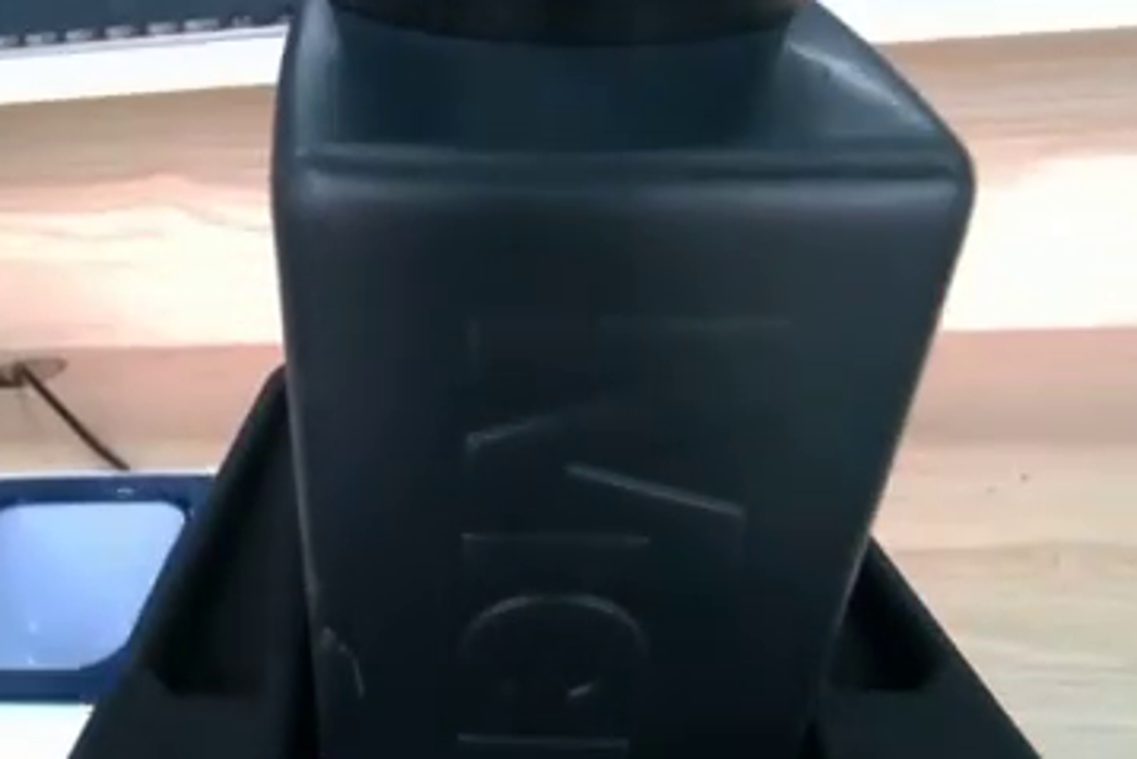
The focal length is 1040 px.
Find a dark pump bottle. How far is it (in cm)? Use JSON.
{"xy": [620, 182], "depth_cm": 5.3}
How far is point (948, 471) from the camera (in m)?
0.416
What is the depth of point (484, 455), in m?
0.061
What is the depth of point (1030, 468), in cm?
41.2
